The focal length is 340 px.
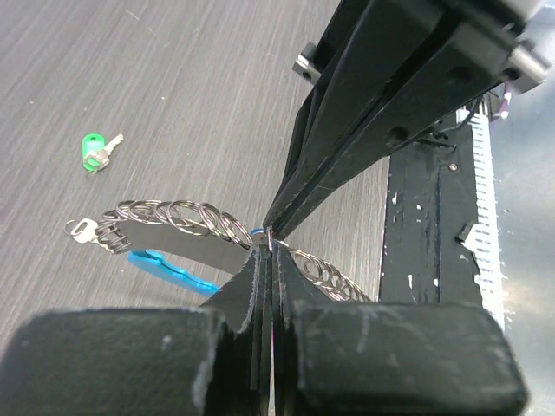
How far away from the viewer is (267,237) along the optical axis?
0.501 feet

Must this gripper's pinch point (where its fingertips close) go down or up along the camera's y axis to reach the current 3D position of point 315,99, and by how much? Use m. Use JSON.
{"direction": "up", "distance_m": 0.075}

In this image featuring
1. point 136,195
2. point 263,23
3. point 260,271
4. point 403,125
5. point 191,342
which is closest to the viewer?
point 191,342

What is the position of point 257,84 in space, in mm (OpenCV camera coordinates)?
(-26, -163, 442)

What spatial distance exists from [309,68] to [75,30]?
42.7 centimetres

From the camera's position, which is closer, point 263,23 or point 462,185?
point 462,185

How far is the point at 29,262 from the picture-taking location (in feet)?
1.053

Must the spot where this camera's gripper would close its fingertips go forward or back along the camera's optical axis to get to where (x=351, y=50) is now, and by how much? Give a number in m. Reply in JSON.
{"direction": "back", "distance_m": 0.025}

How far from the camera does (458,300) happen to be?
1.109ft

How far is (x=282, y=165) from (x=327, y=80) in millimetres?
225

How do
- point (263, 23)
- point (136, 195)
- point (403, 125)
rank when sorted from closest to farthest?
point (403, 125) < point (136, 195) < point (263, 23)

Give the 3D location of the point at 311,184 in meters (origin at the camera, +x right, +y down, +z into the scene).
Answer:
(0.016, -0.012, 0.161)

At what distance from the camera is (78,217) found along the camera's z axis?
1.127 feet

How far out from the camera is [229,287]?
94 mm

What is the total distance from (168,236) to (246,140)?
0.868 ft

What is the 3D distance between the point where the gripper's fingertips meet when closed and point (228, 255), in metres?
0.021

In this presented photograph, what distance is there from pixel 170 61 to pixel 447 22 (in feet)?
1.342

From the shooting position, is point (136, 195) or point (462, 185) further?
point (462, 185)

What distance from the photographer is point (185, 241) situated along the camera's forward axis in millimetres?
155

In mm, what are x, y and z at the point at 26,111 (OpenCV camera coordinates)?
(-294, -115, 393)

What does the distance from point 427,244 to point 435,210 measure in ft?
0.150

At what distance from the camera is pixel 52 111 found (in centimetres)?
39.7

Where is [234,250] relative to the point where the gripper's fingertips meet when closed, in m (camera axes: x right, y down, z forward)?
(-0.016, 0.000, 0.002)

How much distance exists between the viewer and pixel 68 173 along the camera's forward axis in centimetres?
36.4

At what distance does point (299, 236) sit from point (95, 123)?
27.1 centimetres

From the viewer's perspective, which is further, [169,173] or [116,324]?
[169,173]

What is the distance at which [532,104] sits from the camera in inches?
18.43
